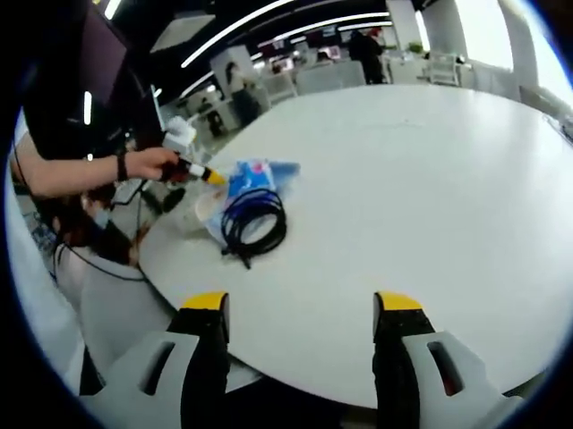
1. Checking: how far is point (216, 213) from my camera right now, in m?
0.369 m
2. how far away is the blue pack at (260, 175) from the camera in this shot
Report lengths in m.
0.398 m
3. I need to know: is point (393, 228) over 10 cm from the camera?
yes
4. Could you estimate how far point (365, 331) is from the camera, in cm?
15.5 cm
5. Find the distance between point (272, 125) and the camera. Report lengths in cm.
71.7 cm
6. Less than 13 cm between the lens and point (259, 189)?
no
